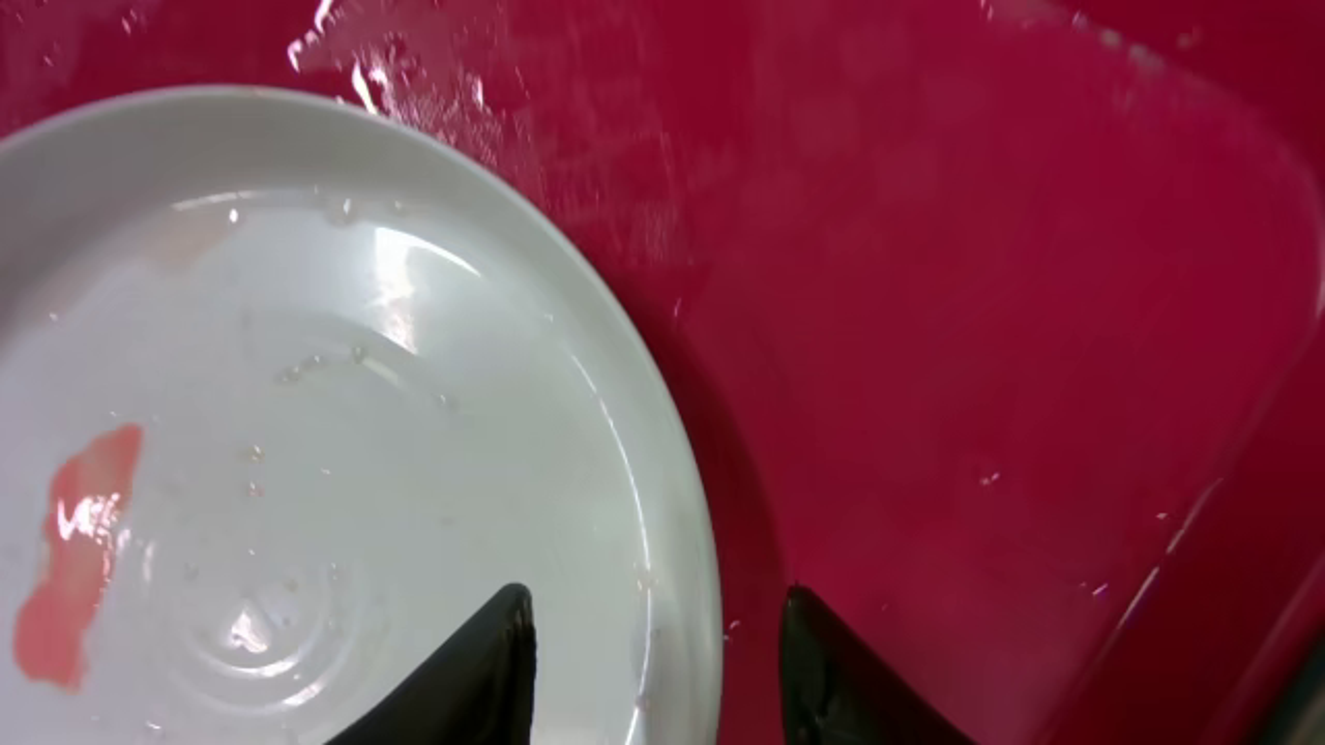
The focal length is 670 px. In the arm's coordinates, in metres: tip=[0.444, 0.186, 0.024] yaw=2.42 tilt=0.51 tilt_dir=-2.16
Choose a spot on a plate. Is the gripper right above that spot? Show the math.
Plate: at (311, 414)
Where the gripper would land: (666, 576)
Offset right in the image ≈ -0.069 m
Offset up in the image ≈ 0.029 m
Image right, in the arm's axes = (cos(yaw), sin(yaw)) = (cos(2.42), sin(2.42)) = (-0.751, 0.661)
Image up, in the arm's axes = (-sin(yaw), cos(yaw)) = (-0.661, -0.751)
Move = offset right · image right + offset up · image up = -0.069 · (-0.751, 0.661) + 0.029 · (-0.661, -0.751) = (0.033, -0.067) m
New position = tip + move = (0.444, 0.186) + (0.033, -0.067) = (0.477, 0.119) m
Length of the move = √(0.033² + (-0.067)²) = 0.075 m
Lined up (within 0.02 m)? 0.075 ≥ 0.02, so no
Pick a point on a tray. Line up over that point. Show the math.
Tray: at (994, 311)
Where the gripper would land: (666, 576)
Offset right in the image ≈ 0.059 m
Offset up in the image ≈ 0.048 m
Image right, in the arm's axes = (cos(yaw), sin(yaw)) = (cos(2.42), sin(2.42)) = (-0.751, 0.661)
Image up, in the arm's axes = (-sin(yaw), cos(yaw)) = (-0.661, -0.751)
Move = offset right · image right + offset up · image up = 0.059 · (-0.751, 0.661) + 0.048 · (-0.661, -0.751) = (-0.076, 0.003) m
New position = tip + move = (0.444, 0.186) + (-0.076, 0.003) = (0.368, 0.189) m
Length of the move = √((-0.076)² + 0.003²) = 0.076 m
Lined up before moving (within 0.02 m)? 0.076 ≥ 0.02, so no
